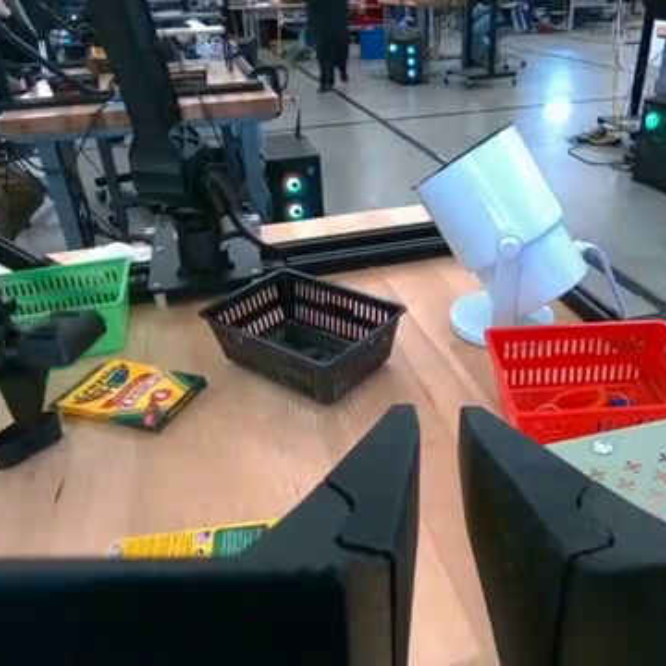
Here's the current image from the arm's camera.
**Question:** sideways offset the yellow-green crayon box located at (224, 539) vs gripper
I need it in cm. Say it as you would aloud.
**Answer:** eleven centimetres to the left

**Question:** What forward advance puts the fingertips level with the yellow-green crayon box located at (224, 539) in cm? Say it as you would aloud.
**Answer:** twenty centimetres

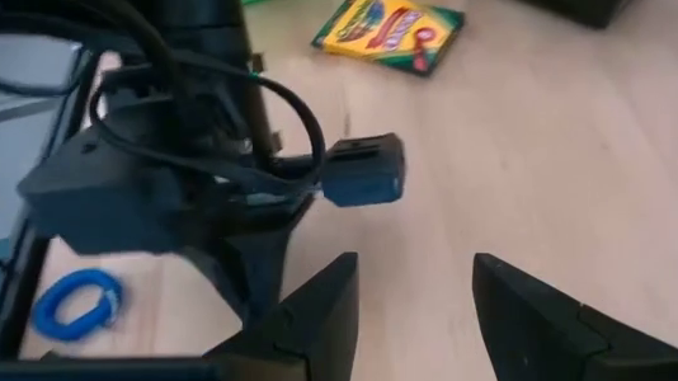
**Question:** What forward advance puts the fingertips level with the yellow crayon box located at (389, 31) in cm? Say it as you would aloud.
**Answer:** twenty-seven centimetres

